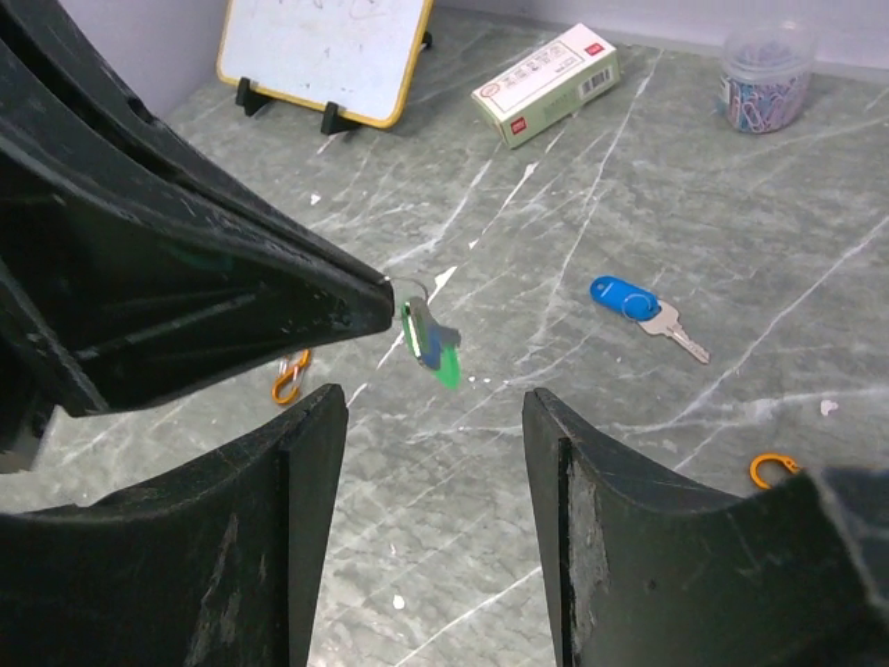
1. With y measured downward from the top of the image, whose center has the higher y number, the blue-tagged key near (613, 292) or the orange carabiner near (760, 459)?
The orange carabiner.
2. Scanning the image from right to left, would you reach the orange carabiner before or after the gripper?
Before.
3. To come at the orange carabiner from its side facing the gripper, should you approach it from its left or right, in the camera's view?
Left.
